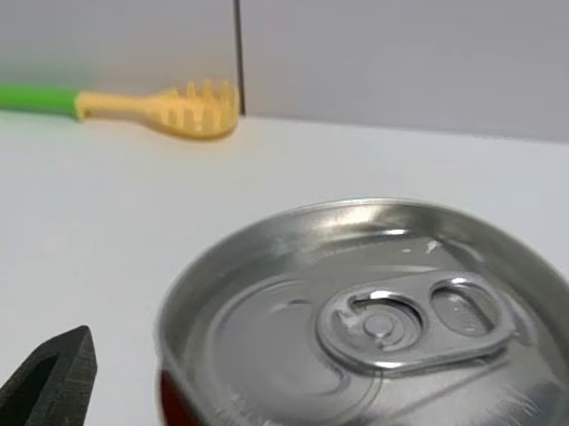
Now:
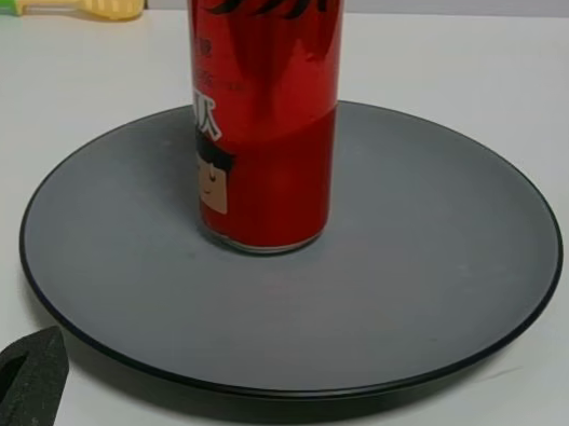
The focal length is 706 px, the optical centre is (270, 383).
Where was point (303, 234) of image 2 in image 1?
out of view
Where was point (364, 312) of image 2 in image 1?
out of view
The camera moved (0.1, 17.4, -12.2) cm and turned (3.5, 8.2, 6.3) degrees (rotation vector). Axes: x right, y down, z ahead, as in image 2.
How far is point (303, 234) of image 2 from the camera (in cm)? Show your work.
Same point in image 1: out of view, so can't triangulate
Depth ≈ 29.9 cm
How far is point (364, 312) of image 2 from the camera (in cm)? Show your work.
Same point in image 1: out of view, so can't triangulate
Depth ≈ 27.1 cm
